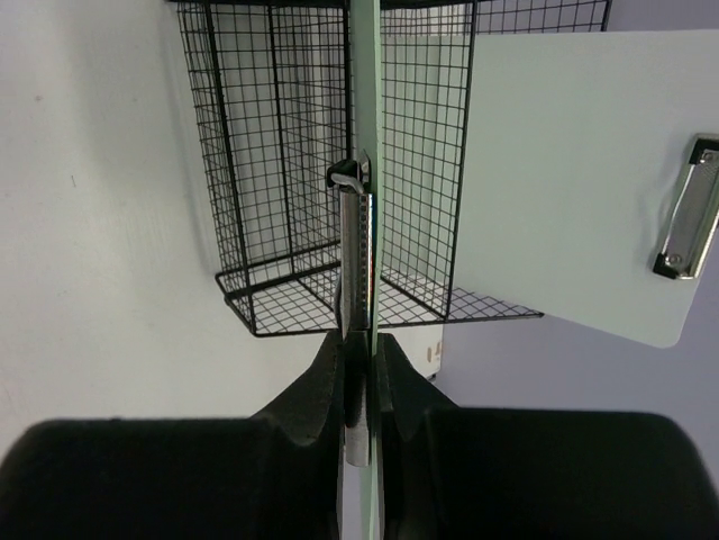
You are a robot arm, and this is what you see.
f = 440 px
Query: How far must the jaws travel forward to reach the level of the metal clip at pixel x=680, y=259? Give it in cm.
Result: The metal clip at pixel x=680, y=259 is 12.9 cm ahead.
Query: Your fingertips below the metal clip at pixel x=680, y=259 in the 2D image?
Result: Yes.
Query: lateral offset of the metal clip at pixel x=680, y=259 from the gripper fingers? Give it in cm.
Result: Best guess: 22.5 cm right.
